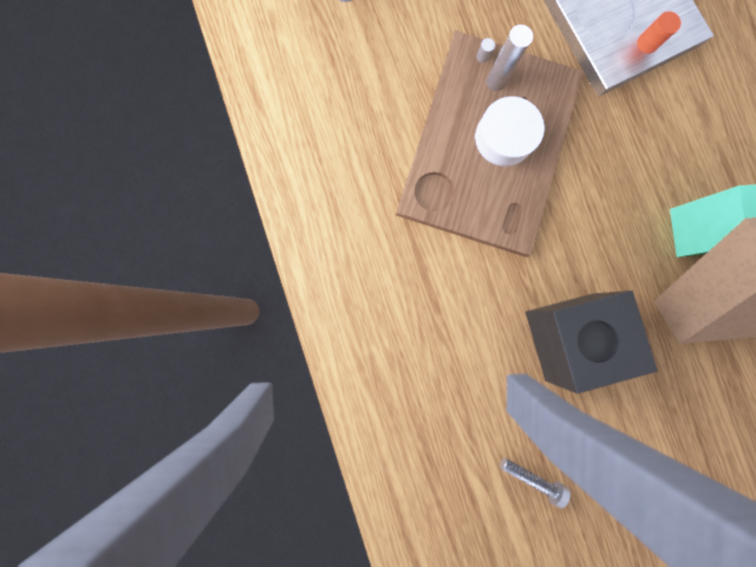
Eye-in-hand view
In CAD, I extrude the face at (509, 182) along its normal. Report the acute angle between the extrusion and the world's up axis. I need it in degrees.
0
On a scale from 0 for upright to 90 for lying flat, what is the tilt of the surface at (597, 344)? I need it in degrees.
90
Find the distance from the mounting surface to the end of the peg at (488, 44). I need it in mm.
15
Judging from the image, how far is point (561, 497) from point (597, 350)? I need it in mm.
124
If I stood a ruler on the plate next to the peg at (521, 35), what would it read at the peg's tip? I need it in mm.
56
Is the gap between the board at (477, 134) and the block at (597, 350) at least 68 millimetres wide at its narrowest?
No
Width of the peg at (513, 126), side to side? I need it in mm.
52
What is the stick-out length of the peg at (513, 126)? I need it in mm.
20
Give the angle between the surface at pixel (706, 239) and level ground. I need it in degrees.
90
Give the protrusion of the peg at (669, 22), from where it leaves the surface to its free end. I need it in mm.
25
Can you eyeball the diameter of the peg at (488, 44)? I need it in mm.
12
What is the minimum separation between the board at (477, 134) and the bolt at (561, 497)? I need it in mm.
172
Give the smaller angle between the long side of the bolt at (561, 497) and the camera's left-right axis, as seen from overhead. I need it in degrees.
29
